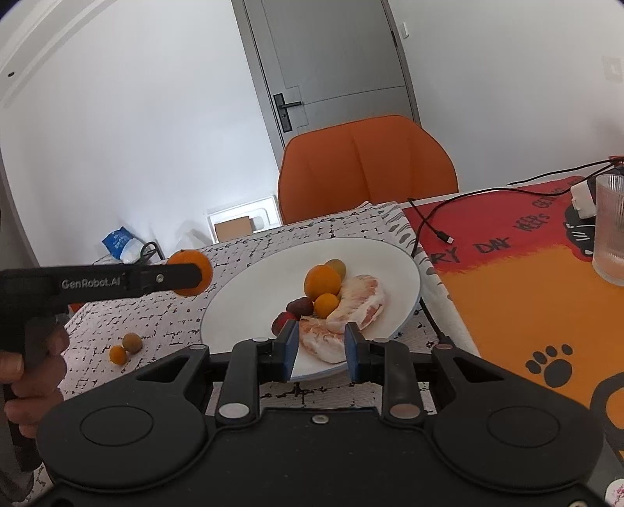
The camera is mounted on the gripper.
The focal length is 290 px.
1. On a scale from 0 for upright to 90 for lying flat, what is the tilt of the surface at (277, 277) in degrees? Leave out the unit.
53
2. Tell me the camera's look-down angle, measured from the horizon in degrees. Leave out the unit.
26
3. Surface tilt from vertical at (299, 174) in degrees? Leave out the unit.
30
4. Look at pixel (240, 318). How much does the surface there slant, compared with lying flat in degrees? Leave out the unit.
38
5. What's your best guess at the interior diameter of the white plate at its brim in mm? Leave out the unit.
187
